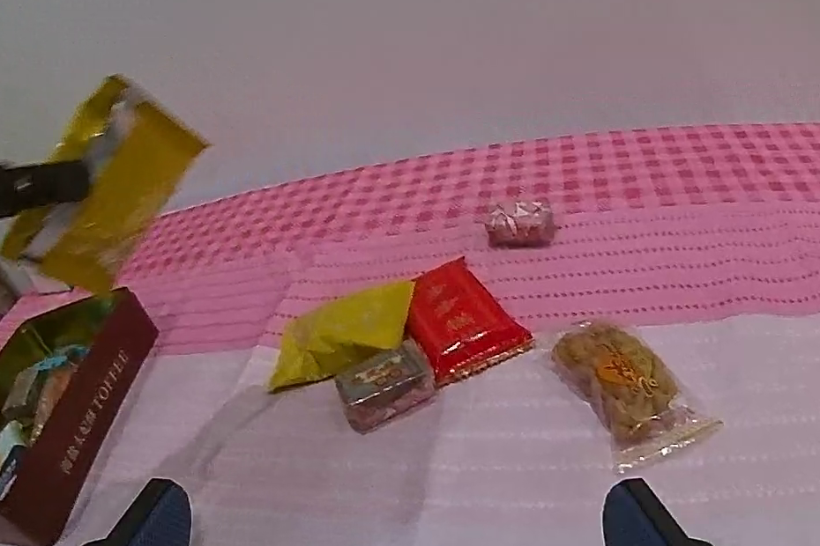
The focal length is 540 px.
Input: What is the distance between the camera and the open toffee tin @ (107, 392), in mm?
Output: Roughly 379 mm.
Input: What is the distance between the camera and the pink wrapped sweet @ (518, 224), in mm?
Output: Roughly 377 mm.
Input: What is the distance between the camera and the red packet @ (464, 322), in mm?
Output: Roughly 324 mm.
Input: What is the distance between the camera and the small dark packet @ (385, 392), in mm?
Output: Roughly 289 mm.
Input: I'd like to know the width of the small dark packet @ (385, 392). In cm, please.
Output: Roughly 3.5 cm.
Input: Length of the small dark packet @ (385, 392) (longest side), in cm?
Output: Roughly 5.2 cm.
